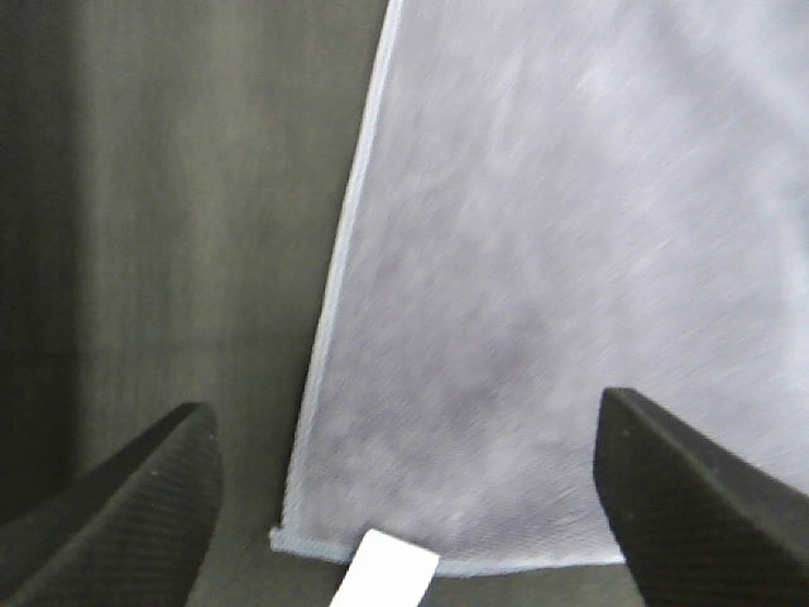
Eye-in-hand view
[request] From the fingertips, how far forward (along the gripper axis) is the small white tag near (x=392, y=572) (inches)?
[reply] About 2.6 inches
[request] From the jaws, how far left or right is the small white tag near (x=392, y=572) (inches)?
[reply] Left 0.1 inches
